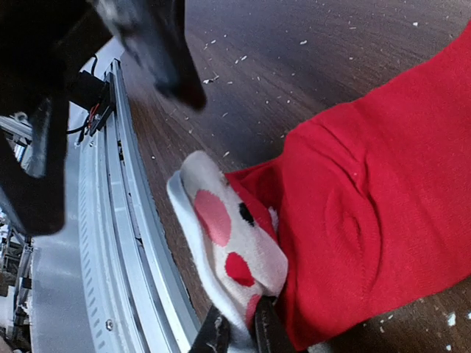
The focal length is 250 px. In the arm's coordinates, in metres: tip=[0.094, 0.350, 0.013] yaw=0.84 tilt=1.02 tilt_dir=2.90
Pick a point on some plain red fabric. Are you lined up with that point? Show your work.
Plain red fabric: at (366, 187)
Where the gripper would land if lowered straight down: (259, 306)
Gap right in the picture ~ 0.054 m
Gap up in the picture ~ 0.040 m
Picture right, in the arm's axes = (cos(yaw), sin(yaw)) = (cos(0.84), sin(0.84)) = (0.667, 0.745)
Picture up, in the arm's axes = (-sin(yaw), cos(yaw)) = (-0.745, 0.667)
Move = gap right * picture right + gap up * picture up = 0.054 * (0.667, 0.745) + 0.040 * (-0.745, 0.667) = (0.006, 0.067) m
New position = tip + move = (0.094, 0.350) + (0.006, 0.067) = (0.100, 0.417) m
Length of the move = sqrt(0.006**2 + 0.067**2) = 0.067 m
Lined up (within 0.02 m)? 0.067 >= 0.02, so no
